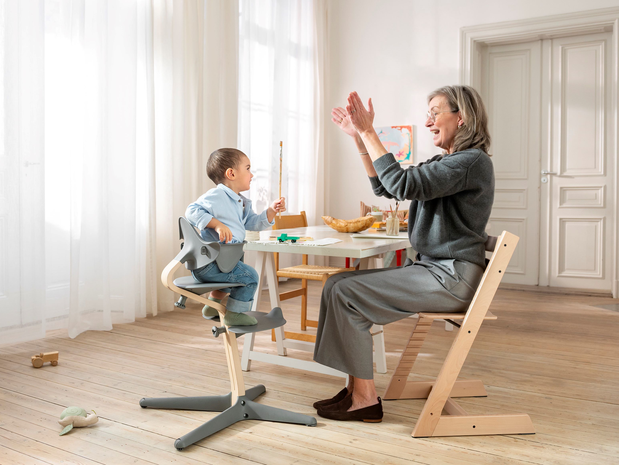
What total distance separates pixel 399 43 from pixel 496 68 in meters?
1.02

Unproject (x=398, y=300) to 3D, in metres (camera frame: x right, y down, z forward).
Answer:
(0.31, 0.23, 1.81)

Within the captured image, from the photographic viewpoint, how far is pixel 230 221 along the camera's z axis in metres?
1.88

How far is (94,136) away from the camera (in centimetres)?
315

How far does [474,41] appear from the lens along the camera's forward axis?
505cm

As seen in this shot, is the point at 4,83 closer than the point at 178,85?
Yes

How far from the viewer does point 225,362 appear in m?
2.56

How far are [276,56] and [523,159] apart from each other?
257 centimetres

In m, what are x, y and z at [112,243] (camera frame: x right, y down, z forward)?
(-1.27, 0.07, 3.35)

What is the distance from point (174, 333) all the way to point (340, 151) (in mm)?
3387

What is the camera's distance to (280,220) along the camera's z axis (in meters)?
3.15

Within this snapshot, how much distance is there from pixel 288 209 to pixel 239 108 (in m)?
1.16

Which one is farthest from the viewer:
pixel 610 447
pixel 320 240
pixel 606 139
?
pixel 606 139

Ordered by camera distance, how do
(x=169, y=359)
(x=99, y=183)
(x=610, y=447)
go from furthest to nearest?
(x=99, y=183), (x=169, y=359), (x=610, y=447)

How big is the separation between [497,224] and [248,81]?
2.77 m

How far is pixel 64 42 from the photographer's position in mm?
3024

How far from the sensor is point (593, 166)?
4.78 metres

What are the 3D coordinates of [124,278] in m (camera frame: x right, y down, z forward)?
(-1.21, 0.30, 3.40)

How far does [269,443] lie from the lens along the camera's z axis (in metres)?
1.72

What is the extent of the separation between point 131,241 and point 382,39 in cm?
357

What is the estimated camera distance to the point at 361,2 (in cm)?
567

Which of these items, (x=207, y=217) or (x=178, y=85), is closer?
(x=207, y=217)

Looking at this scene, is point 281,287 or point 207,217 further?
point 281,287
